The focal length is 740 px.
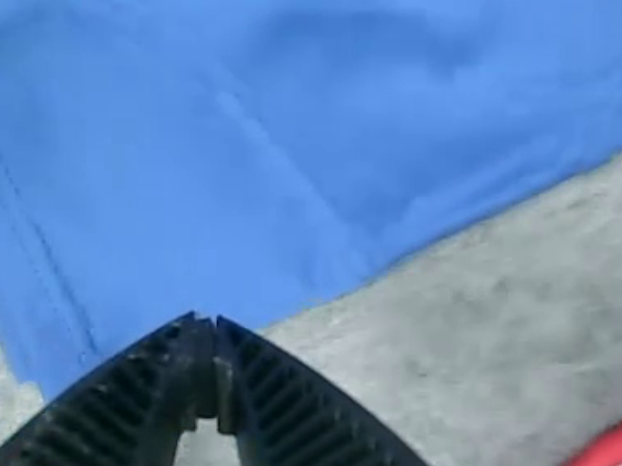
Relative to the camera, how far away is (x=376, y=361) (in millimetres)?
236

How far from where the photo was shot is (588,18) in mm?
203

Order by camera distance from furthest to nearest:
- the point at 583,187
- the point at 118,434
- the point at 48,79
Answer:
the point at 583,187, the point at 48,79, the point at 118,434

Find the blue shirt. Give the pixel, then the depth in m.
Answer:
(286, 71), 0.202 m

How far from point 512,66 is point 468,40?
1.4cm

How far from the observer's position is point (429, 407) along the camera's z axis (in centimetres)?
24.5

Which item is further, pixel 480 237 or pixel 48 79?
pixel 480 237

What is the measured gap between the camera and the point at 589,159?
0.711 feet

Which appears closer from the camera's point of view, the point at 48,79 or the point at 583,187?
the point at 48,79

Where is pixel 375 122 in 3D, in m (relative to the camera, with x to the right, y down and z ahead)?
(0.018, -0.031, 0.209)

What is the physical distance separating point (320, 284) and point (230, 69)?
0.226 feet

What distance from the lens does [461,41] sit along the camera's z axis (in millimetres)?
203

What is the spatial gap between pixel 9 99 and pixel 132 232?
49 millimetres

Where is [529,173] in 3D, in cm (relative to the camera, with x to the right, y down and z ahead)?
(6.1, -1.7, 21.5)

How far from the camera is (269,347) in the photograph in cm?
12.4

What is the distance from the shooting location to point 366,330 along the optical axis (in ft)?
0.762

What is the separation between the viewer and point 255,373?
119mm

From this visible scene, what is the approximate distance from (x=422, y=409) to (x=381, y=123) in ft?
0.314
